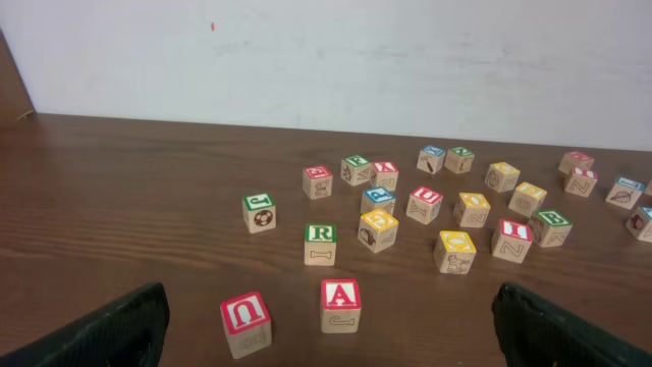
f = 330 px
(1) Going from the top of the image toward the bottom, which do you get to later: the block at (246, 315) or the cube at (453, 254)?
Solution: the block
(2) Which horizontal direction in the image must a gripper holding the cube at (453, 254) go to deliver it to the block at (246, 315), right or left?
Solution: left
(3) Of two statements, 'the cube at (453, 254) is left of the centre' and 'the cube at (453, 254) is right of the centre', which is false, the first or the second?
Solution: the first
